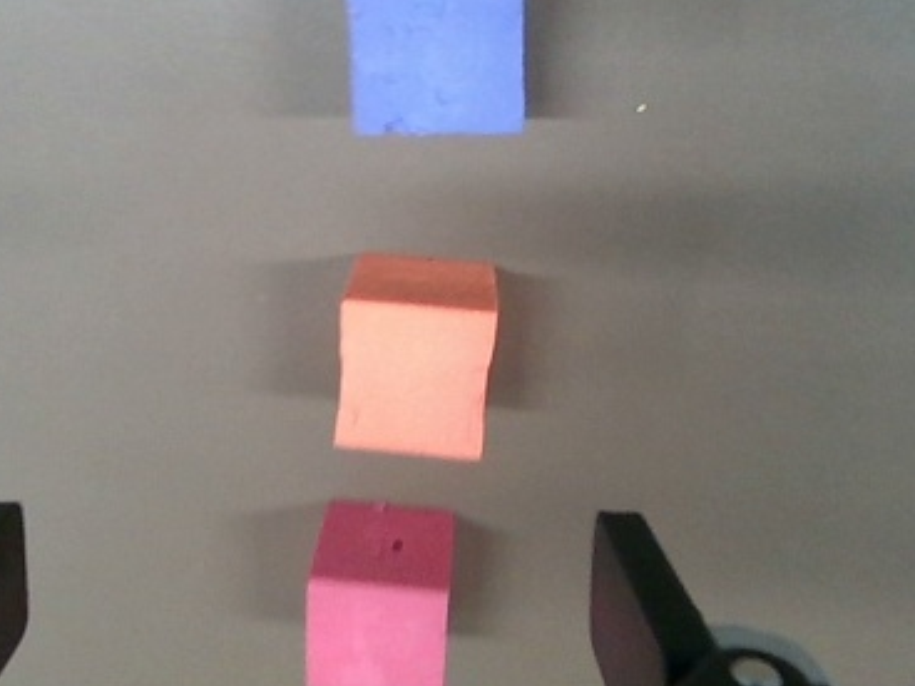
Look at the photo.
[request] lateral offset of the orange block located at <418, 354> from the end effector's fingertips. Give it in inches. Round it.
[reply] Something like 1 in to the right.
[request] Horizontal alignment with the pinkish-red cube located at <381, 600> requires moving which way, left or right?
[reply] From what I can see, right.
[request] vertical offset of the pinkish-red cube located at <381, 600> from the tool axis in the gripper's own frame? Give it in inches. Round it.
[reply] The up/down move of the end effector in its own frame that lines it up with the pinkish-red cube located at <381, 600> is 5 in down.
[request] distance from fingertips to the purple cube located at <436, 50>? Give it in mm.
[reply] Around 213 mm, I'd say.
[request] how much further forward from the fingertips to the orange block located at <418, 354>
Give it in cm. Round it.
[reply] 21 cm in the pointing direction.
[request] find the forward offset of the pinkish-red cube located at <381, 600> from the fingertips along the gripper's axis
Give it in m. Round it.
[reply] The pinkish-red cube located at <381, 600> is 0.23 m ahead.
